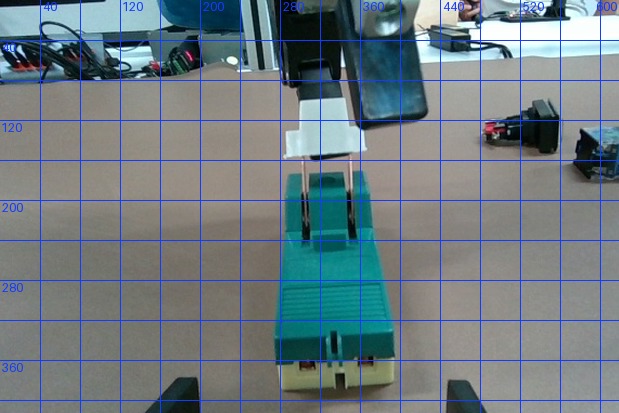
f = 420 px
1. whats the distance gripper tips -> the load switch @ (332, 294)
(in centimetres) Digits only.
4.3
